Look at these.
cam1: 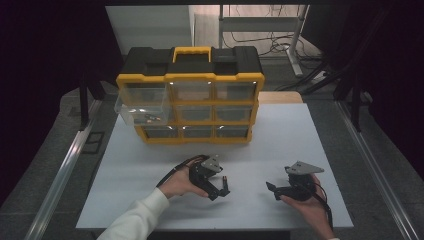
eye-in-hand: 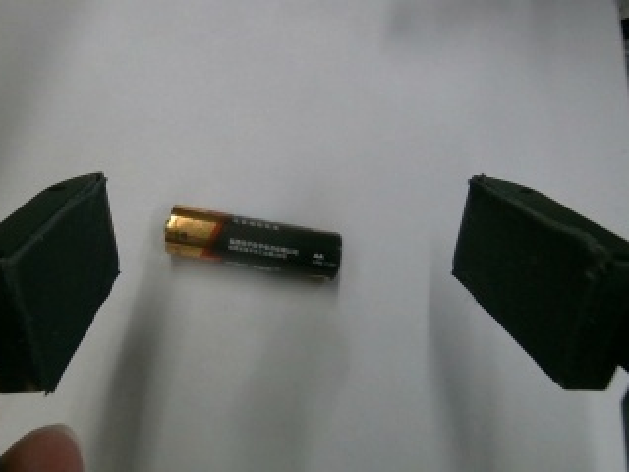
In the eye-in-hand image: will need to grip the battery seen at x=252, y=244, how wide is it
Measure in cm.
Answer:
1.3
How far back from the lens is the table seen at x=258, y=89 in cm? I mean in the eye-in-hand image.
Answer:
15.0
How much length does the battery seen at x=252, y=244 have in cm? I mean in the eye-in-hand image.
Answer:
4.9
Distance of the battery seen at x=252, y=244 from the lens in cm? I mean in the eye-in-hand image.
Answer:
11.5
